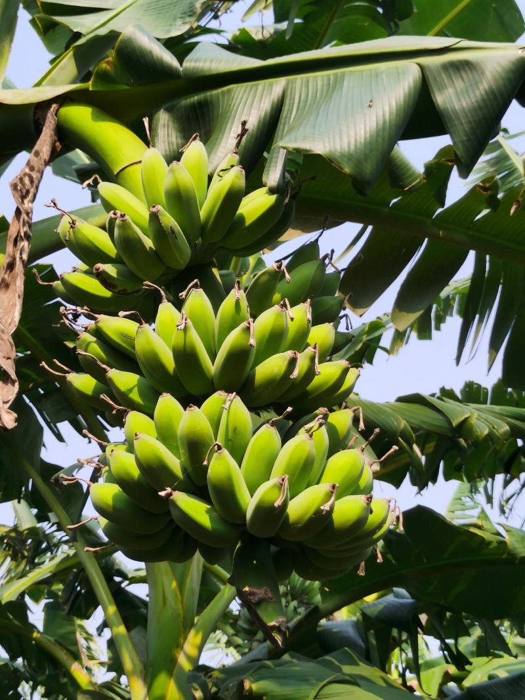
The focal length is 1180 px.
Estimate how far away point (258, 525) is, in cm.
133.3
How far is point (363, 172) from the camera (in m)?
1.55
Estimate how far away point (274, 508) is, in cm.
131.2
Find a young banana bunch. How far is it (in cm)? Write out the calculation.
Position in the image: (241, 496)
Edge pixels: (107, 471), (390, 524)
Apparent span = sqrt((390 - 107)^2 + (524 - 471)^2) = 288 px
True span ≈ 34.0 cm
Depth = focal length * true span / apparent span = 1180 * 34.0 / 288 = 139.3 cm
